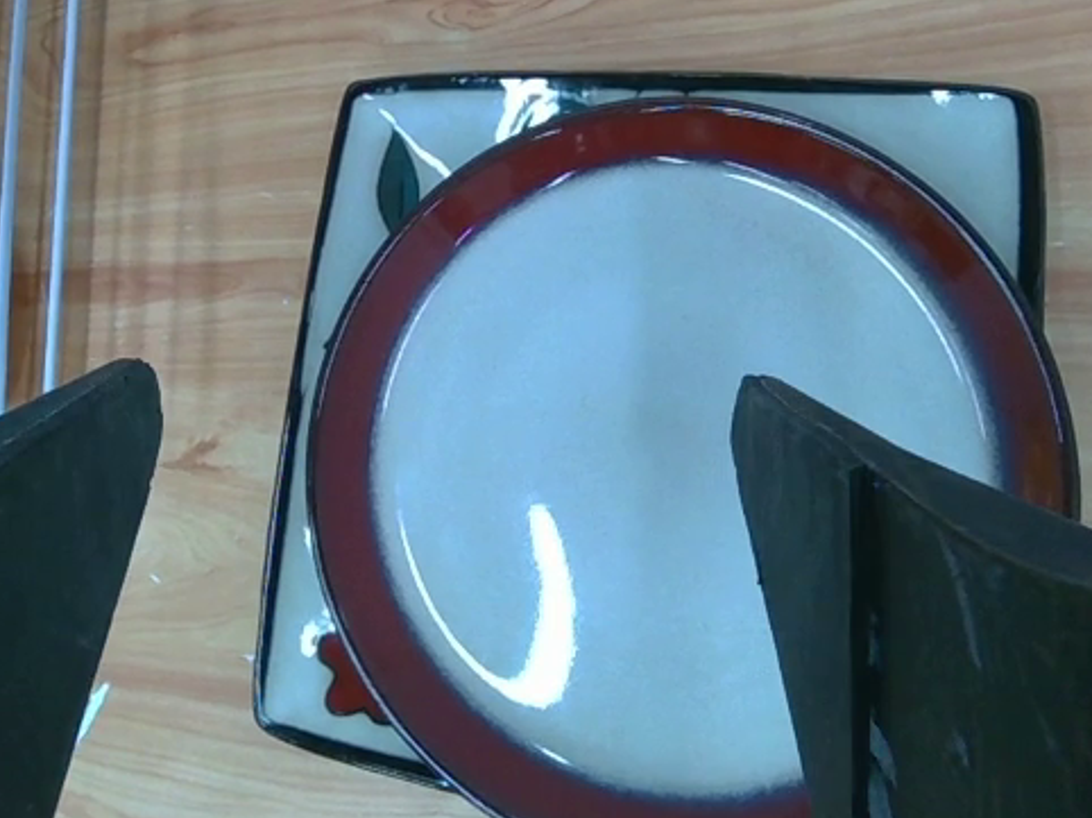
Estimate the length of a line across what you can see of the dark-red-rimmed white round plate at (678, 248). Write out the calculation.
True size ≈ 20.1 cm
Edges: (412, 739), (905, 174)
Size in the image = sqrt((905 - 412)^2 + (739 - 174)^2) = 750 px
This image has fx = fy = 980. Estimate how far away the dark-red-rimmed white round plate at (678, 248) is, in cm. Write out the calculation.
Distance = focal length * true size / size in the image = 980 * 20.1 / 750 = 26.3 cm
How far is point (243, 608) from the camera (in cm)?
32.7
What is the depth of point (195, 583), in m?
0.334
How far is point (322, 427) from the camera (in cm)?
29.6
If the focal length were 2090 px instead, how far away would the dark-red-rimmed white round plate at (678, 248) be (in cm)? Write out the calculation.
Distance = focal length * true size / size in the image = 2090 * 20.1 / 750 = 56.0 cm
